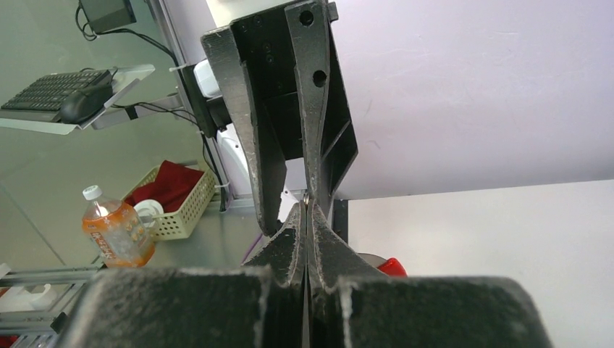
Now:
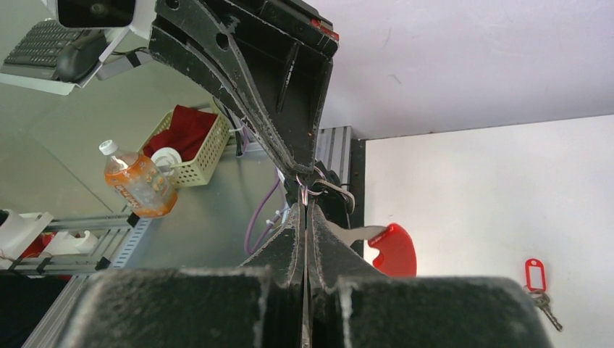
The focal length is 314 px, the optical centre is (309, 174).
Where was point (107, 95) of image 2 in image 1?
[93, 149]
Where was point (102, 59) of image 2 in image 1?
[106, 106]
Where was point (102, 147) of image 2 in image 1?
[86, 192]
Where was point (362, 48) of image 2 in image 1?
hidden
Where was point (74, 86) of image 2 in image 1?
[75, 127]
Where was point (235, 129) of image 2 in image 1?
[221, 185]
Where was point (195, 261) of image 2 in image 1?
hidden
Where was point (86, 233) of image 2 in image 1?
[46, 286]
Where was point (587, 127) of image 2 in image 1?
[546, 193]
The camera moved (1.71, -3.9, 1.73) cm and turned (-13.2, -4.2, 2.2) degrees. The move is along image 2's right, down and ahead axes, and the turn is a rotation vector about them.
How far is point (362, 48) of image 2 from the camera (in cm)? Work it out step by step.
In image 1: hidden, so can't triangulate
Depth ≈ 66.4 cm
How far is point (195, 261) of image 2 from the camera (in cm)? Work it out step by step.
In image 1: hidden, so can't triangulate
Depth ≈ 60.9 cm
